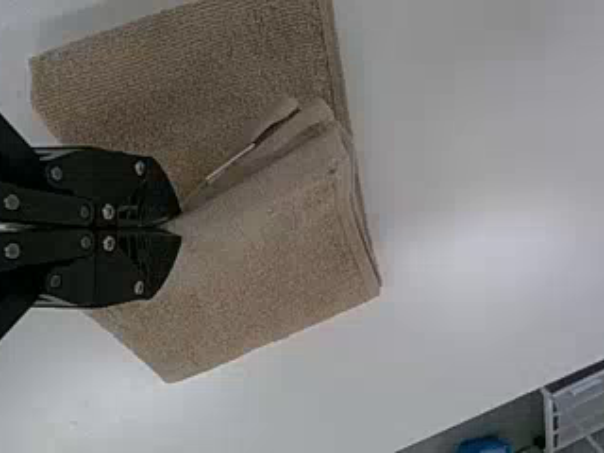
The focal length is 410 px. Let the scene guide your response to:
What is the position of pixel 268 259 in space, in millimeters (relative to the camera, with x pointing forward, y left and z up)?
(262, 21, -21)

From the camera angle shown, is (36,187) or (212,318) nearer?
(36,187)

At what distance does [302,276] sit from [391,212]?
3.71 inches

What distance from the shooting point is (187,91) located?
247mm

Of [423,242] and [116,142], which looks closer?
[116,142]

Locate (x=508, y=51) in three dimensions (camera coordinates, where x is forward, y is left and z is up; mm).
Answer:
(295, -153, 129)

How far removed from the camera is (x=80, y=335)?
0.306 meters

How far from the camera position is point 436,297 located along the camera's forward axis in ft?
1.201

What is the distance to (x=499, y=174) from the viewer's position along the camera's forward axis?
0.333m

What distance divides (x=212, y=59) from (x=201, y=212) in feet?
0.306

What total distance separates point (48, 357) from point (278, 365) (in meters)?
0.175

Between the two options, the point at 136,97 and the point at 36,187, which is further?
the point at 136,97

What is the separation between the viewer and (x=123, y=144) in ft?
0.820

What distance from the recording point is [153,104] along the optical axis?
24.5 cm

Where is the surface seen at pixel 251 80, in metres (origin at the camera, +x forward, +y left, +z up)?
(0.252, 0.031, 0.090)

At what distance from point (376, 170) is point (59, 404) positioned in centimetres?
30.5

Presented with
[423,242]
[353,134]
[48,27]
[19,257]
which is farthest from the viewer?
[423,242]

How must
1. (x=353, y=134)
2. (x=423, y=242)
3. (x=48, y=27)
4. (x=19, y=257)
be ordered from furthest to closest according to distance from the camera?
(x=423, y=242)
(x=353, y=134)
(x=48, y=27)
(x=19, y=257)

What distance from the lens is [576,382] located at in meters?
1.675

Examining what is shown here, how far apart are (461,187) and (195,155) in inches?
8.23

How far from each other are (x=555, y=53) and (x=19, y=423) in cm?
50.1

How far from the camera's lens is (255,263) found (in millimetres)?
260

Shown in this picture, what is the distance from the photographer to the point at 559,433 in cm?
176.5
